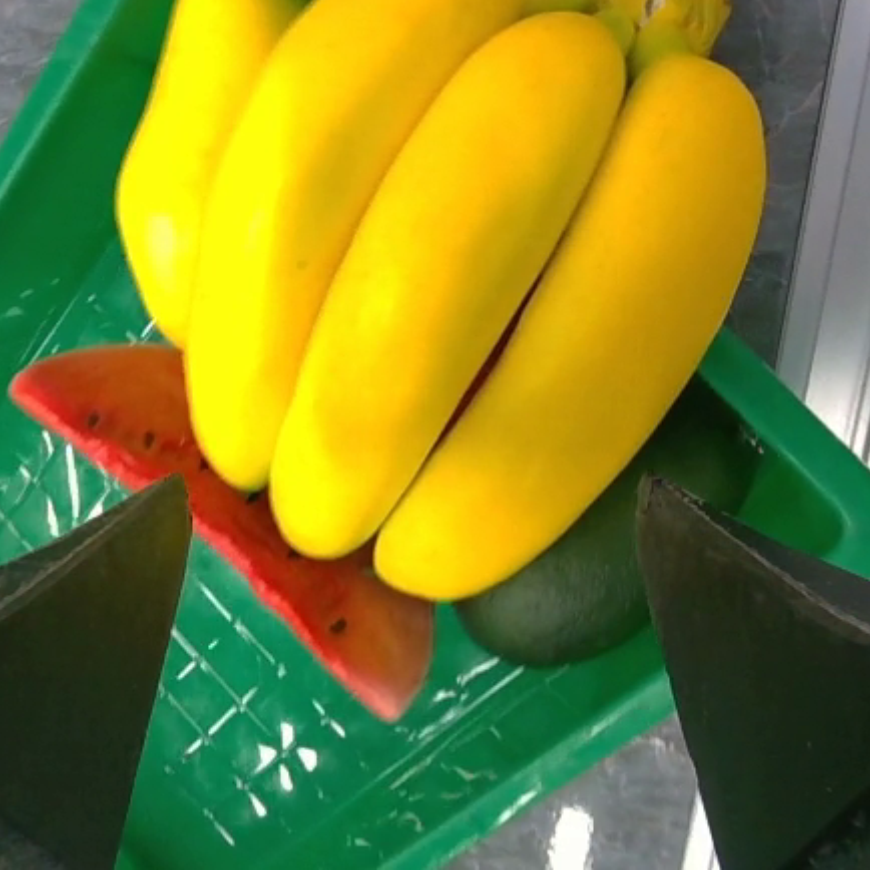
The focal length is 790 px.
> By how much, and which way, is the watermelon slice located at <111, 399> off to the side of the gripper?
left 93 millimeters
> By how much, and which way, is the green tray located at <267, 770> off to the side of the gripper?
left 62 millimeters
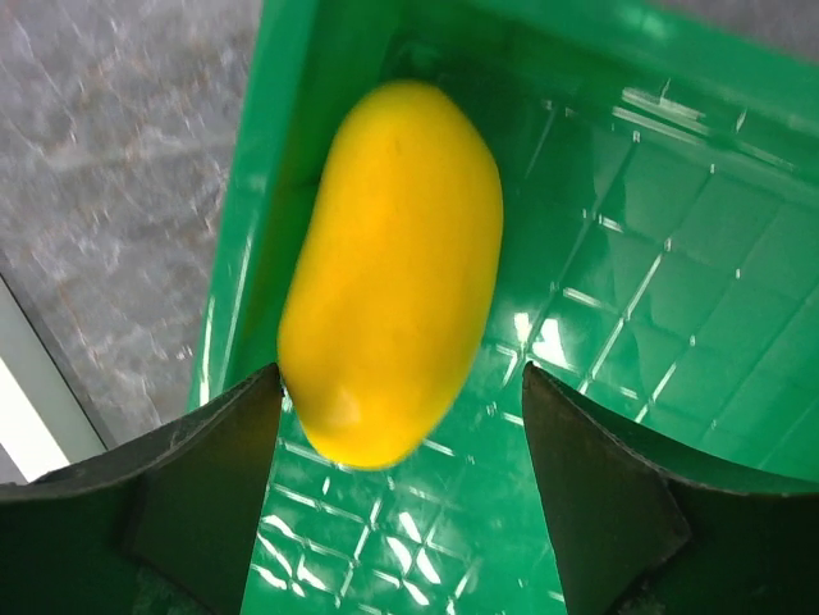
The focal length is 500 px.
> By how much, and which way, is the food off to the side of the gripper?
left 3 millimeters
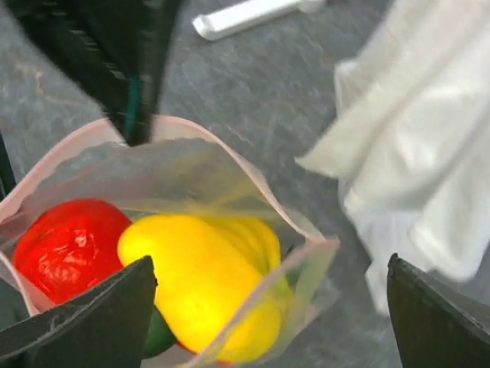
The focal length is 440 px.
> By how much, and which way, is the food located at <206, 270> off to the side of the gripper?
left 38 millimeters
